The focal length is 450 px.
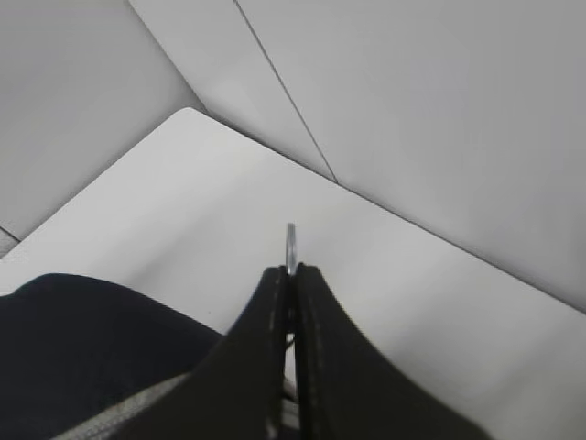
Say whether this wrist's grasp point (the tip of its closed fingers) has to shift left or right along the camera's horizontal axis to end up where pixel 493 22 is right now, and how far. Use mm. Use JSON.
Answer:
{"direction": "right", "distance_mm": 70}

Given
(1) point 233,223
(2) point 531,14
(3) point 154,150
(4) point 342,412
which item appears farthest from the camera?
(3) point 154,150

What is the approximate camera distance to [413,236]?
0.334 metres

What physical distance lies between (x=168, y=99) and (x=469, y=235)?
0.576 m

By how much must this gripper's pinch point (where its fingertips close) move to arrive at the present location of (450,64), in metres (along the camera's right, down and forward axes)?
(0.067, -0.084, 0.070)

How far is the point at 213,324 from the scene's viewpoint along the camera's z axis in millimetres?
376

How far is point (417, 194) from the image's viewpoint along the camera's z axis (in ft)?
1.007

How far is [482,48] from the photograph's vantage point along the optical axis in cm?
17.0

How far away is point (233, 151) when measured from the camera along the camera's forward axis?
553mm

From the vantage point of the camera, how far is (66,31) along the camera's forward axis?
62.4 centimetres

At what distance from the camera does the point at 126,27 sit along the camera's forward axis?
66.2cm

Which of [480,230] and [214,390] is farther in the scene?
[480,230]

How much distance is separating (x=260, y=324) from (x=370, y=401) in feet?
0.098

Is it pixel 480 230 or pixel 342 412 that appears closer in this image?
pixel 342 412

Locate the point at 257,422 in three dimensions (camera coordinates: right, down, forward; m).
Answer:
(-0.005, 0.028, 0.058)

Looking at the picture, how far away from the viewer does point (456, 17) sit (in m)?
0.170

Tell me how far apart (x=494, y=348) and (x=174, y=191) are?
412mm

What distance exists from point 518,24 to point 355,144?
0.181m

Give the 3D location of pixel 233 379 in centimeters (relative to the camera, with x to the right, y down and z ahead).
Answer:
(-1.0, 2.7, 7.0)

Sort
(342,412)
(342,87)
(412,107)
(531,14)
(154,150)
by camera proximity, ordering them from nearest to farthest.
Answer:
(342,412) < (531,14) < (412,107) < (342,87) < (154,150)

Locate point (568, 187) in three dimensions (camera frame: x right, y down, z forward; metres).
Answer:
(0.114, -0.007, 0.189)

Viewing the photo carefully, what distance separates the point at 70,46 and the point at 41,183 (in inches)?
8.16

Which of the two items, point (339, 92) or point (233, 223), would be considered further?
point (233, 223)

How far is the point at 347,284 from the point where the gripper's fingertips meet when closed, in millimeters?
220

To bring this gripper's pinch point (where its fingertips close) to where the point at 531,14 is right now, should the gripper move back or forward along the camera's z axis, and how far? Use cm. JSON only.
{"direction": "forward", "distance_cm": 2.3}

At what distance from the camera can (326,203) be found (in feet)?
1.330

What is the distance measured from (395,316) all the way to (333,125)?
0.144 meters
